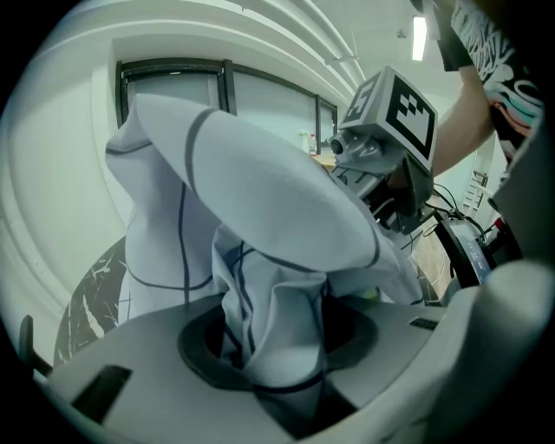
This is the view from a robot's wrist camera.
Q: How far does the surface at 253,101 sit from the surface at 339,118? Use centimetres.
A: 225.6
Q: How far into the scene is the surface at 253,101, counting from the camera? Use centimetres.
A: 107.4
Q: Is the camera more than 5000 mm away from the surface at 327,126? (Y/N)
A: N
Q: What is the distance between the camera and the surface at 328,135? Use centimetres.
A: 236.7
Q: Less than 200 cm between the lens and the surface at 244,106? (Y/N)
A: Y
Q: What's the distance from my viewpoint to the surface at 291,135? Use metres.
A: 1.628
